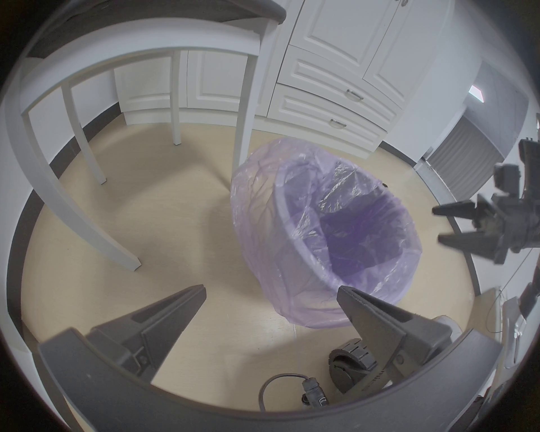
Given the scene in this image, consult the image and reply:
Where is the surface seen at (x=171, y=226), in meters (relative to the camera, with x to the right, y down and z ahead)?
(-0.248, 0.024, 0.329)

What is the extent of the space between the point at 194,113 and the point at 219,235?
66.5 centimetres

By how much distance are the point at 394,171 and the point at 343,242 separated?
1.391 m

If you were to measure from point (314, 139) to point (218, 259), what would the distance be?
2.753ft

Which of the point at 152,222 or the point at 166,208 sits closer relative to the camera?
the point at 152,222

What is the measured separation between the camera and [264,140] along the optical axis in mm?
682

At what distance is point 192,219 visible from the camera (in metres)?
0.356

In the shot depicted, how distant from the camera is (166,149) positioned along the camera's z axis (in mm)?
479

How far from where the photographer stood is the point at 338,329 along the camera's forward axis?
0.283m

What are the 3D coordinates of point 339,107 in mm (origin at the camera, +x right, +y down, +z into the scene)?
(374, -578, 613)

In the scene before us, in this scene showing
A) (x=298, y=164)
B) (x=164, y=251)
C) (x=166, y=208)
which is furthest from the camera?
(x=166, y=208)

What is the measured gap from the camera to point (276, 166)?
0.529ft

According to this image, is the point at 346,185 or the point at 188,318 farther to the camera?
the point at 346,185

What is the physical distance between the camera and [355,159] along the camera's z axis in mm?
883

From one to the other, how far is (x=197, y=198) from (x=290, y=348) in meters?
0.446

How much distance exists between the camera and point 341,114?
2.111ft

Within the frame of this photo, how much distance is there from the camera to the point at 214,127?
25.56 inches

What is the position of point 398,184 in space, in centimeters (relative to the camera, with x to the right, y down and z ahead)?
(106.0, -26.7, 93.6)

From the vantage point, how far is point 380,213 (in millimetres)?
232

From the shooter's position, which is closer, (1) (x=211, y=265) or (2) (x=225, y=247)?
(1) (x=211, y=265)

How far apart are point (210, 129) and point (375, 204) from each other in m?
0.749

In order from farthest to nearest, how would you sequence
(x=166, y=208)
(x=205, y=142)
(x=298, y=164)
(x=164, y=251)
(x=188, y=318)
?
(x=205, y=142) > (x=166, y=208) > (x=164, y=251) > (x=298, y=164) > (x=188, y=318)

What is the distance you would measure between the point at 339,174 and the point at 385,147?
1925mm
